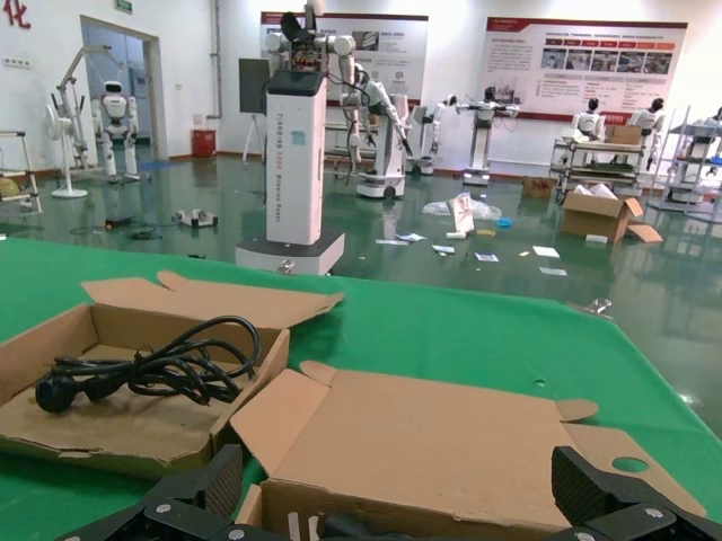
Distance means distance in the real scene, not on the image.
The distance separating point (134, 466) and point (314, 463) is roughly 0.14 m.
The distance separating point (413, 493) and point (25, 42) is roughly 5.98 m.
The distance separating point (375, 53) and point (486, 96) is roughly 1.75 m.
In this image, the depth of point (134, 466) is roughly 0.33 m.
The picture puts point (375, 53) at a depth of 6.48 m.
